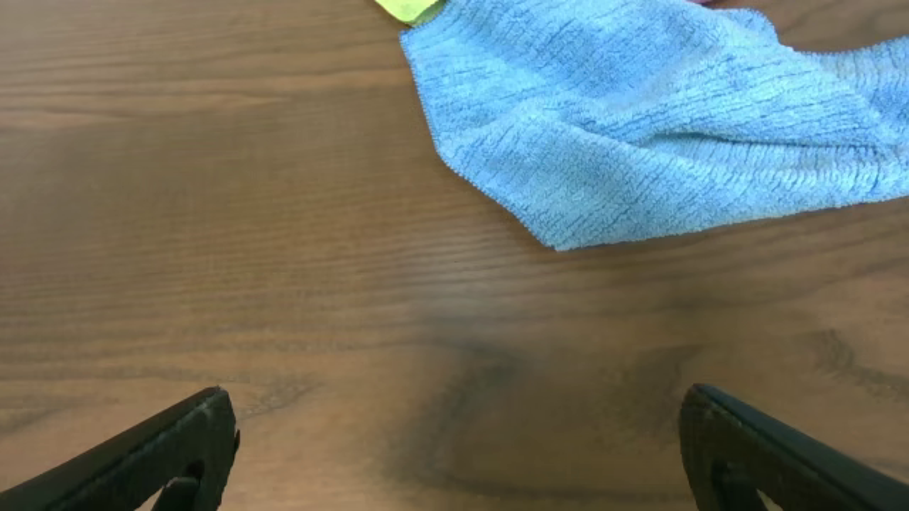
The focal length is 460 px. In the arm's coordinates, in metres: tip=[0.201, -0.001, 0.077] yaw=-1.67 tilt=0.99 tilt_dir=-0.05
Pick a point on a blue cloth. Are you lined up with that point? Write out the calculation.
Blue cloth: at (629, 114)
Spot straight below the gripper: (471, 476)
Offset right in the picture ≈ 0.079 m
Offset up in the picture ≈ 0.151 m
Picture right, in the arm's axes = (cos(yaw), sin(yaw)) = (cos(-1.67), sin(-1.67)) = (-0.099, -0.995)
Picture up, in the arm's axes = (-sin(yaw), cos(yaw)) = (0.995, -0.099)
Move = offset right × picture right + offset up × picture up = 0.079 × (-0.099, -0.995) + 0.151 × (0.995, -0.099) = (0.142, -0.094) m
Goal = tip + move = (0.201, -0.001) + (0.142, -0.094) = (0.343, -0.095) m
Distance to move = √(0.142² + (-0.094)²) = 0.170 m
Lined up (within 0.02 m)? 0.170 ≥ 0.02, so no
